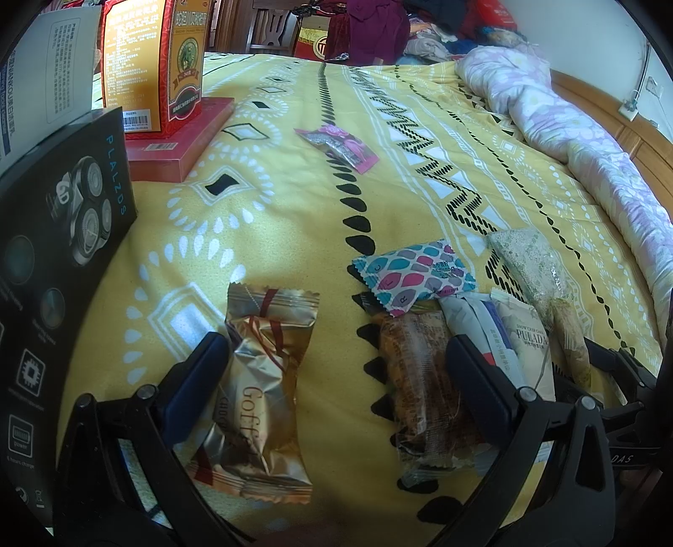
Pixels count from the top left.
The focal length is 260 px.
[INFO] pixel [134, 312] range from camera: 89 millimeters
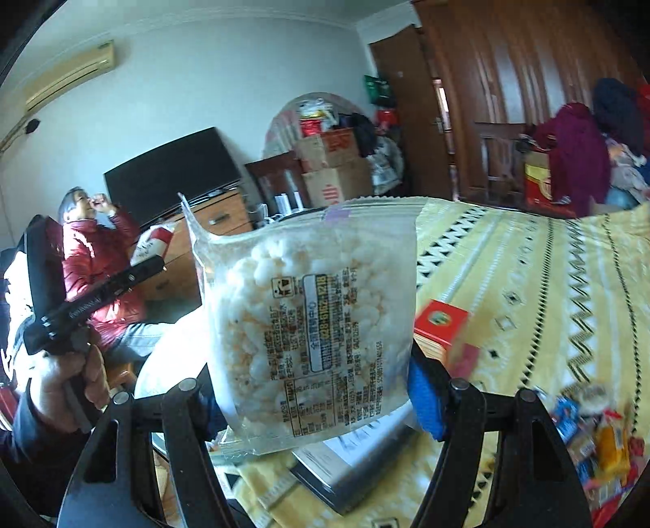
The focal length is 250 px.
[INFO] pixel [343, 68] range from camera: 1969 millimeters
